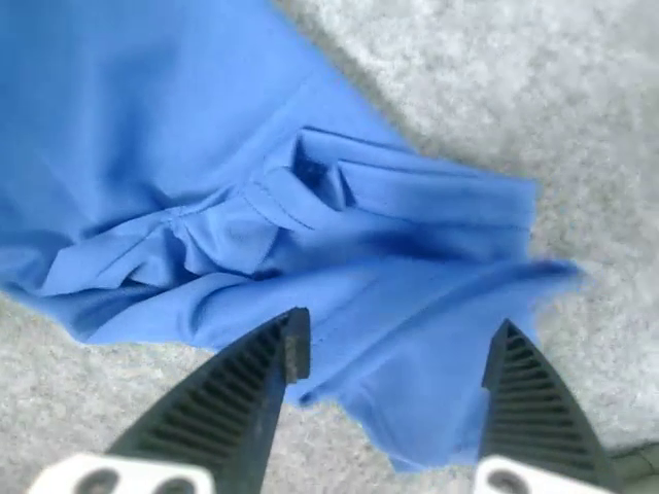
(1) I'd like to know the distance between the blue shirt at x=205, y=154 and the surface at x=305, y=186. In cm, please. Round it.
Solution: 4 cm
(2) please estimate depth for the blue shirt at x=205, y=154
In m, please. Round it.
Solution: 0.16 m
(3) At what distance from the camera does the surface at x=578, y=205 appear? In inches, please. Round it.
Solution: 7 in
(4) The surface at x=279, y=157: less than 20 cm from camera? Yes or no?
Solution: Yes
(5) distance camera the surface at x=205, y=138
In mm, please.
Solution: 158 mm
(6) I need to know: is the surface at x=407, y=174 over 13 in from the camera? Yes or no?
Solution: No
